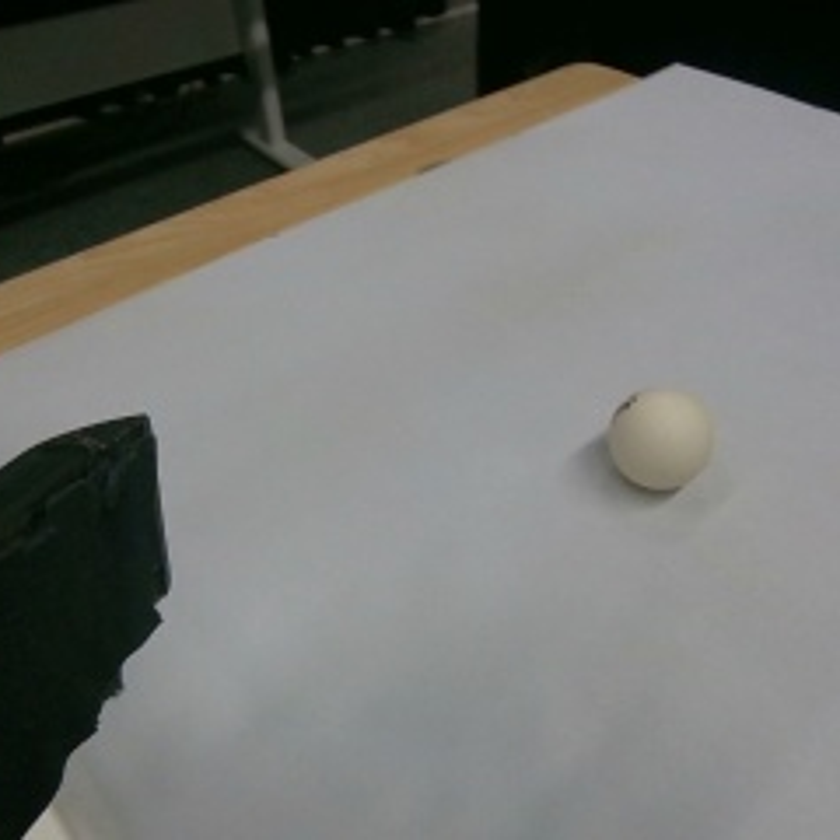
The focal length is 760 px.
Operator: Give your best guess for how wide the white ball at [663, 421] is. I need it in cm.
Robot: 3.7
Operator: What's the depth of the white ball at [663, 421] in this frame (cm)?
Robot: 28.1
